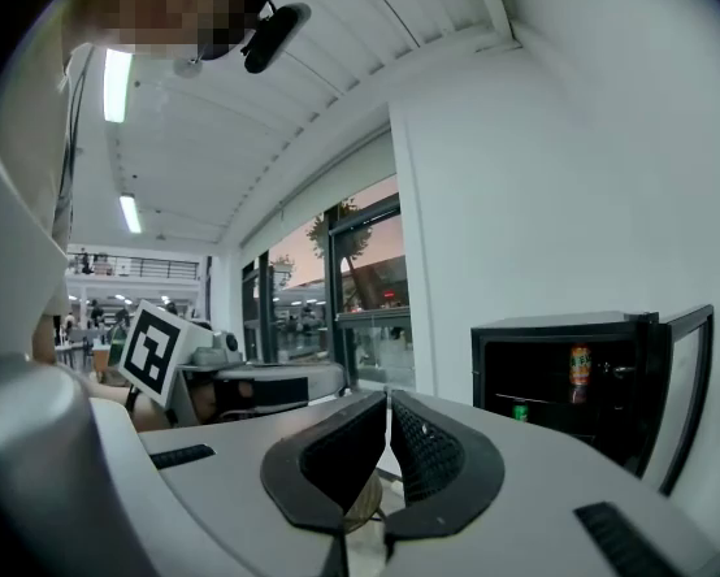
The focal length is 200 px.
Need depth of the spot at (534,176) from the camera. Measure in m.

approx. 0.546 m

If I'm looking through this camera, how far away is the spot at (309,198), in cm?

approx. 204.9 cm

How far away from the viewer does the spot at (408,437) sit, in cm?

approx. 7.9 cm

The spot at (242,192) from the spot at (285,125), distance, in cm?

approx. 139.7 cm

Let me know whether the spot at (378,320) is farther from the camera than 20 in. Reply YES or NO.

YES

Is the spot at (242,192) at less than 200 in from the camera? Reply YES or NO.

YES

